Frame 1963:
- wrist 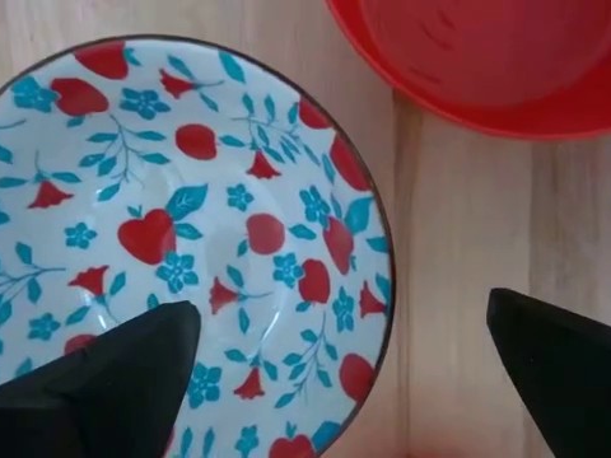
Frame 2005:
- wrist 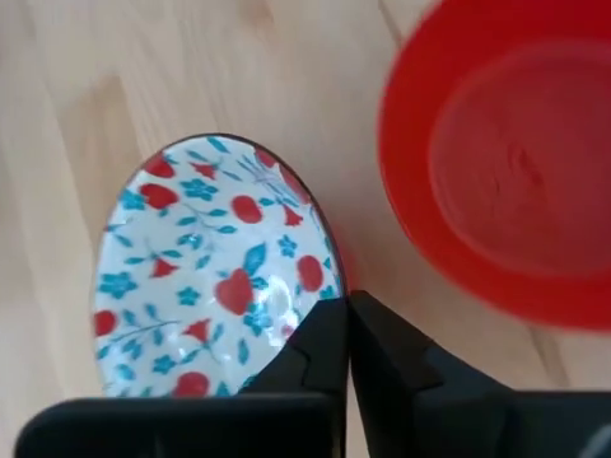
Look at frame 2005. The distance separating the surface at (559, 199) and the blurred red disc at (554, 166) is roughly 1.3 centimeters.
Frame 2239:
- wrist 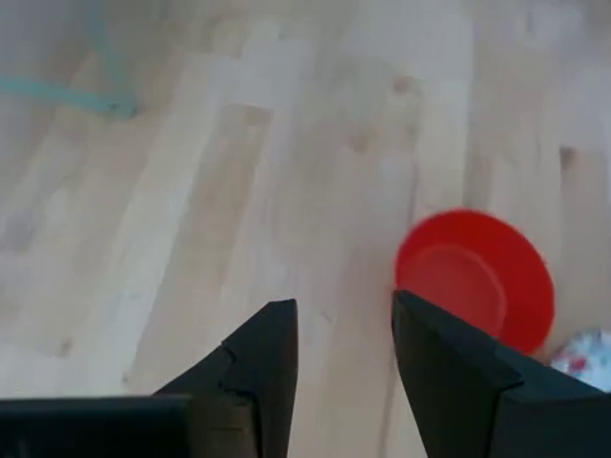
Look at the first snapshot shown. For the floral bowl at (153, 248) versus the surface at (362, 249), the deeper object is the floral bowl at (153, 248).
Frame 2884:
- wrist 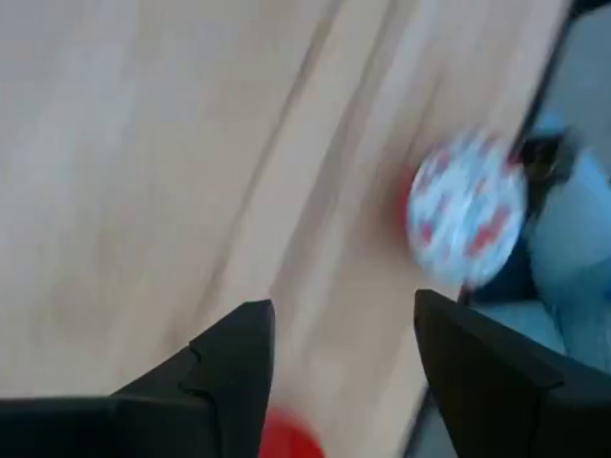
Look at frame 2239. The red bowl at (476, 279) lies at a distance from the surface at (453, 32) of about 27.5 centimeters.
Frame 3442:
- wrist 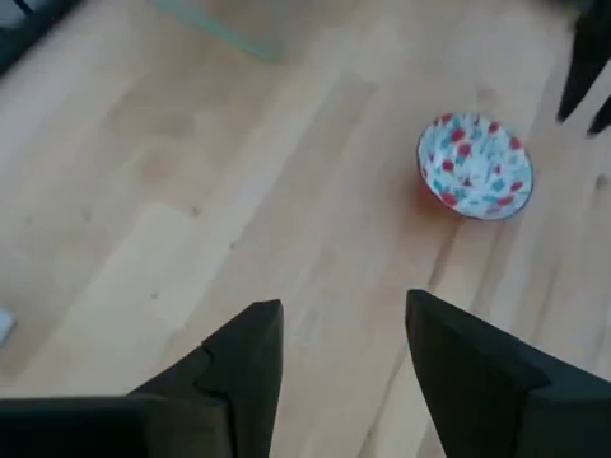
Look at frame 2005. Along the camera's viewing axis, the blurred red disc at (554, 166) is 15.5 centimeters out.
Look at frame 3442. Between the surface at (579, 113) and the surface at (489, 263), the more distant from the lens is the surface at (579, 113).
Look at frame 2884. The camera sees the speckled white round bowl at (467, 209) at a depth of 34.9 centimeters.
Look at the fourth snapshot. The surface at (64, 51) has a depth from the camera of 25.4 centimeters.
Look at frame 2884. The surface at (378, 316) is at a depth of 36.1 centimeters.
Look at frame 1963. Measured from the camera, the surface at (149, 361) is 7.9 centimeters away.
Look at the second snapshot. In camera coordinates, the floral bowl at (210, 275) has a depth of 17.7 centimeters.
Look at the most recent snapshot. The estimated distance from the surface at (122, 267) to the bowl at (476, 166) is 36.9 centimeters.
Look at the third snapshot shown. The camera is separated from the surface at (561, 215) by 37.3 centimeters.
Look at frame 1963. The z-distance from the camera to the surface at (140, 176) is 13.7 centimeters.
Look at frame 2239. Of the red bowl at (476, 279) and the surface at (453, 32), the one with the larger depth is the surface at (453, 32).
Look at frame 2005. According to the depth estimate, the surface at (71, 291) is 22.6 centimeters from the camera.
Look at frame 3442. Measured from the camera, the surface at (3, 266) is 35.9 centimeters away.
